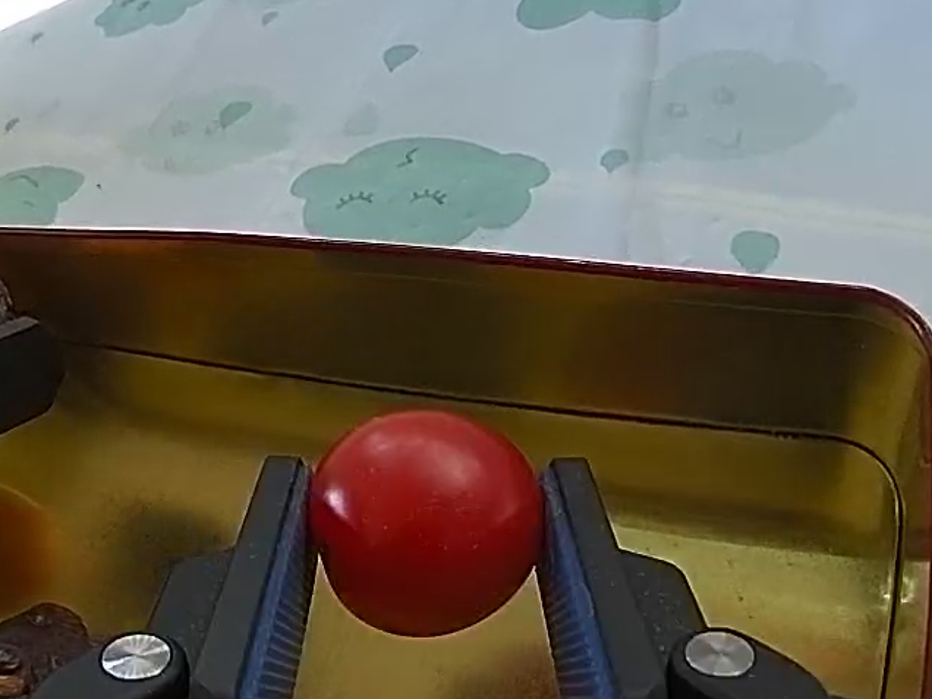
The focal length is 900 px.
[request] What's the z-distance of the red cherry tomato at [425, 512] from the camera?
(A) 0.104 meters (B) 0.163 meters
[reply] A
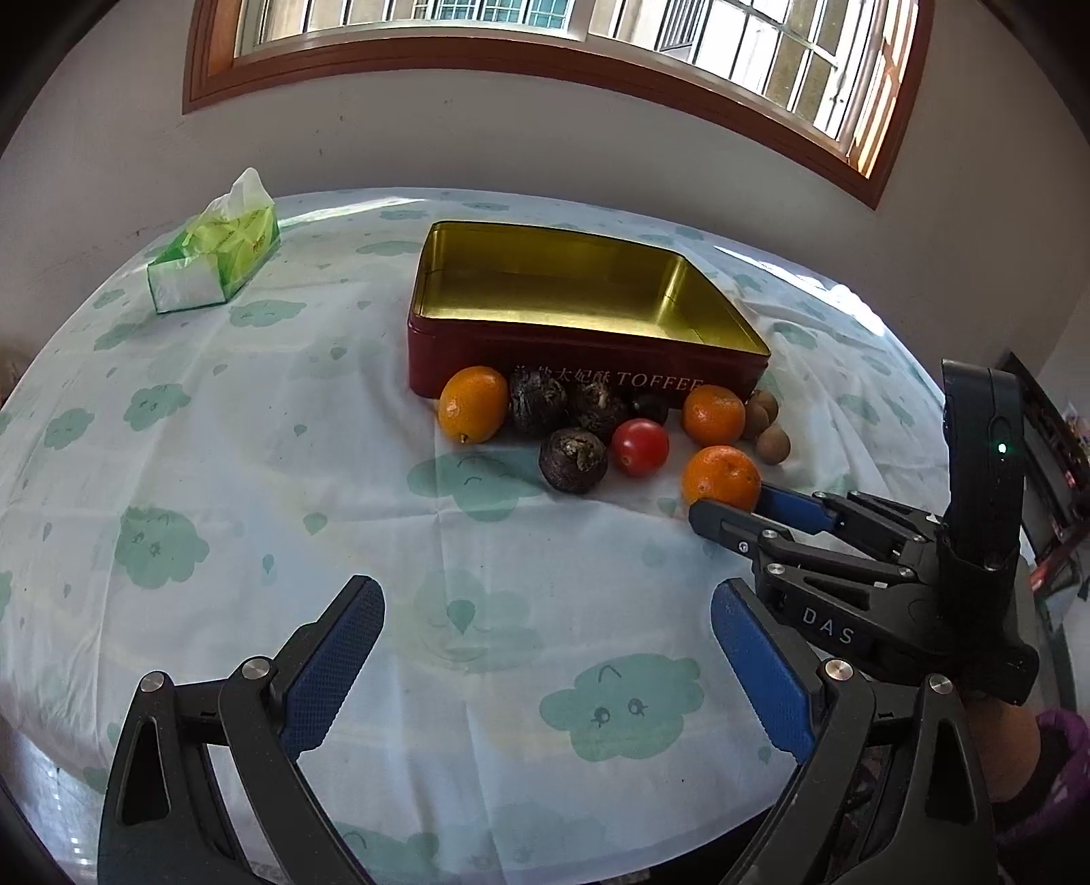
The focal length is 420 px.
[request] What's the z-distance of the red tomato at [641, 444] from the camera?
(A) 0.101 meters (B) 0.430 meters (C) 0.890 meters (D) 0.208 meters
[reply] D
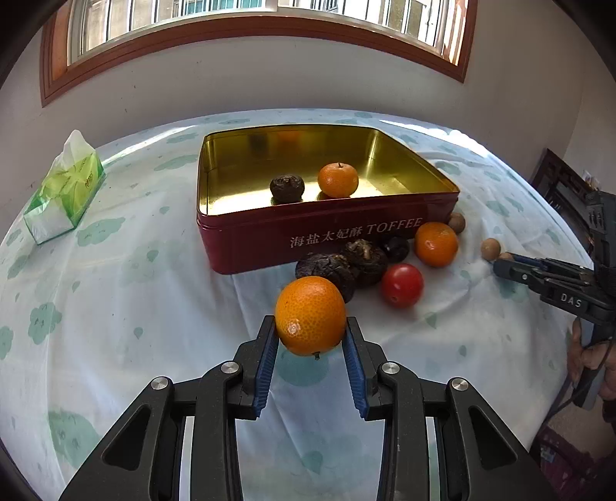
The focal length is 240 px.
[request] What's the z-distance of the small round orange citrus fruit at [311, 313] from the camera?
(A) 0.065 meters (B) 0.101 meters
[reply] B
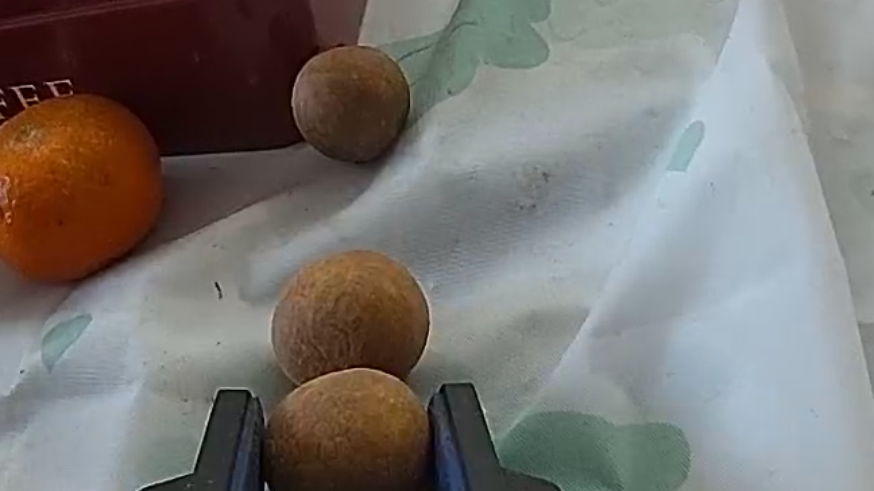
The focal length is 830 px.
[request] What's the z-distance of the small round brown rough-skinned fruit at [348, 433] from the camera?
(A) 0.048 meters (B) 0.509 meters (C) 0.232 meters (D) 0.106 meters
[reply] D
